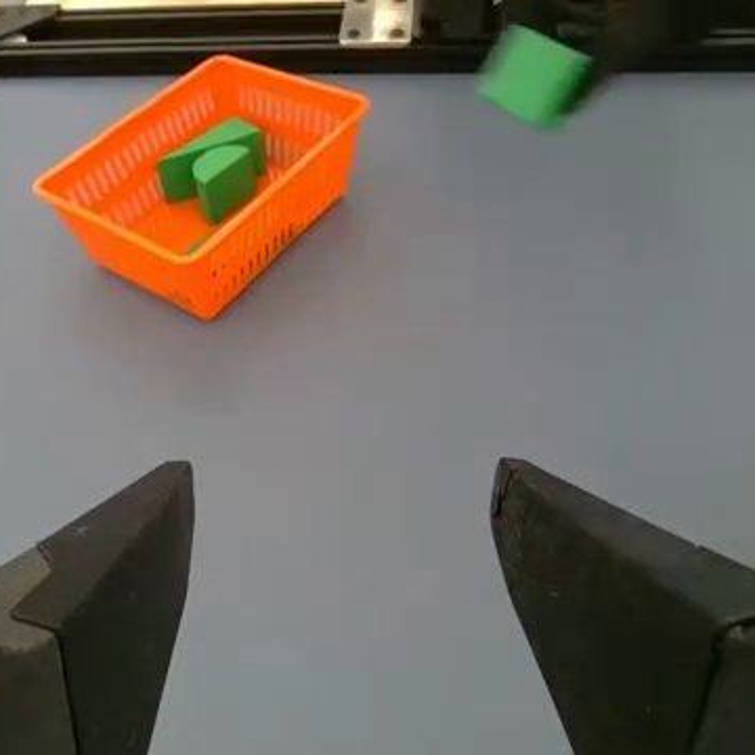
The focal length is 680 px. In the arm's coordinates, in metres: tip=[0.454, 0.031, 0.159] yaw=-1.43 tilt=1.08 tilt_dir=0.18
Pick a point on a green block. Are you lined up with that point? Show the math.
Green block: pixel (535, 80)
Where the gripper would land, going straight down: below the image
Gap right in the image ≈ 0.093 m
Gap up in the image ≈ 0.217 m
Image right, in the arm's axes = (cos(yaw), sin(yaw)) = (cos(-1.43), sin(-1.43)) = (0.140, -0.990)
Image up, in the arm's axes = (-sin(yaw), cos(yaw)) = (0.990, 0.140)
Move = gap right · image right + gap up · image up = 0.093 · (0.140, -0.990) + 0.217 · (0.990, 0.140) = (0.228, -0.062) m
Target = tip + move = (0.454, 0.031) + (0.228, -0.062) = (0.682, -0.031) m
Length of the move = √(0.228² + (-0.062)²) = 0.236 m
Lined up (within 0.02 m)? 0.236 ≥ 0.02, so no
